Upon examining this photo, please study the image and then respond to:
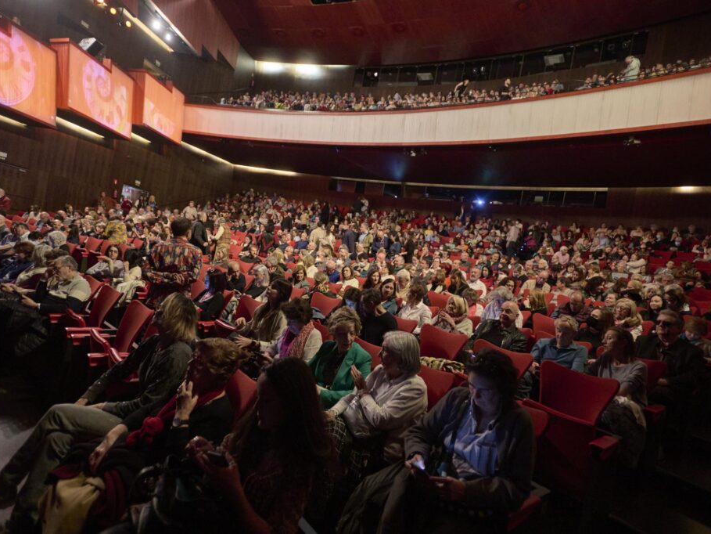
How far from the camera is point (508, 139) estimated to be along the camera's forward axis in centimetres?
857

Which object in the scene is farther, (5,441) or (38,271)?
(38,271)

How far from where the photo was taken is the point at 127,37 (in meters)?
11.6

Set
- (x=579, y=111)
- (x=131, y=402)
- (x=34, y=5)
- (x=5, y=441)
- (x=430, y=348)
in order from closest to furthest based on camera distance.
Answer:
1. (x=131, y=402)
2. (x=5, y=441)
3. (x=430, y=348)
4. (x=579, y=111)
5. (x=34, y=5)

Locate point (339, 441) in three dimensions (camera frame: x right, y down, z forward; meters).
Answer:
(-0.07, 0.74, 1.76)

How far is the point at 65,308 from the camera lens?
2832mm

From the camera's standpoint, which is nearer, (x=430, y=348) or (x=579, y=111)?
(x=430, y=348)

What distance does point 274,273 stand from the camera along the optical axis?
16.3ft

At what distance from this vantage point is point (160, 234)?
7404 mm

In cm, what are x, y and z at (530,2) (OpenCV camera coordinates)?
(393, -592, 938)

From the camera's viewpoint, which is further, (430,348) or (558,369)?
(430,348)

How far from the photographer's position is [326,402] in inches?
79.5

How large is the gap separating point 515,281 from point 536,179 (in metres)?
5.60

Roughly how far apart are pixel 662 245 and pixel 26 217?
12503 mm

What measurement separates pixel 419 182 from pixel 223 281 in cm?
1086

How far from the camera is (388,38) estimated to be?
1229 centimetres

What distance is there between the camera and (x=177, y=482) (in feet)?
3.36

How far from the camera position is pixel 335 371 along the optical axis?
2210 mm

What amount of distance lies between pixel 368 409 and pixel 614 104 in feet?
25.9

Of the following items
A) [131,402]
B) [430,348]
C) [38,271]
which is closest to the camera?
[131,402]

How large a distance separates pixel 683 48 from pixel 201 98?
530 inches

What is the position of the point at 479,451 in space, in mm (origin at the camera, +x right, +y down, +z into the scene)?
(420, 623, 1411)

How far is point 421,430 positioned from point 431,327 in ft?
4.30
